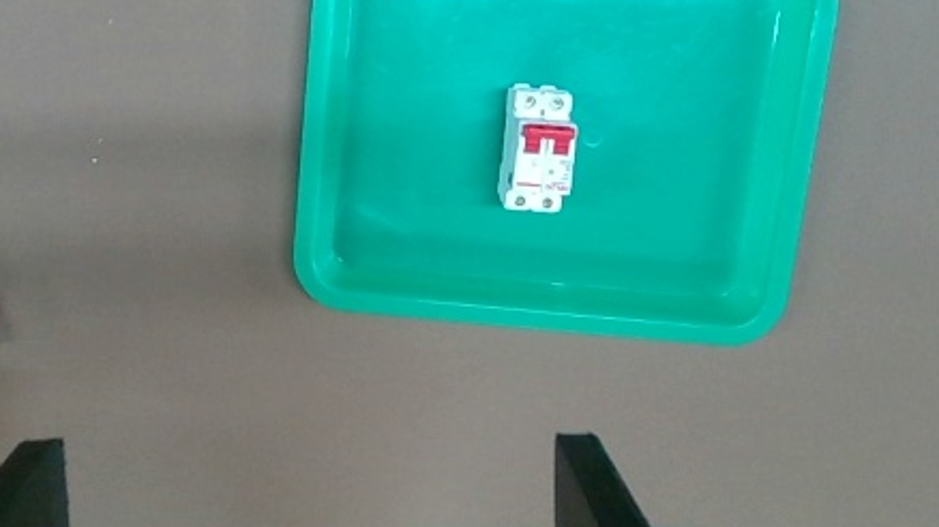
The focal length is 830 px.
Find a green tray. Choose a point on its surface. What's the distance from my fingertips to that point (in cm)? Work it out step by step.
Where the fingertips would meet: at (310, 450), depth ≈ 16.4 cm
Green tray: at (691, 48), depth ≈ 55.4 cm
Forward = object depth - fingertip depth = 55.4 - 16.4 = 39.0 cm
Right of the fingertips ≈ 22.9 cm
Down from the fingertips ≈ -12.7 cm
Total distance = sqrt(forward^2 + right^2 + down^2) = sqrt(39.0^2 + 22.9^2 + (-12.7)^2) = 47.0 cm
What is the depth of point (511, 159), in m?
0.525
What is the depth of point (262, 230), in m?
0.585
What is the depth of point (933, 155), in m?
0.558
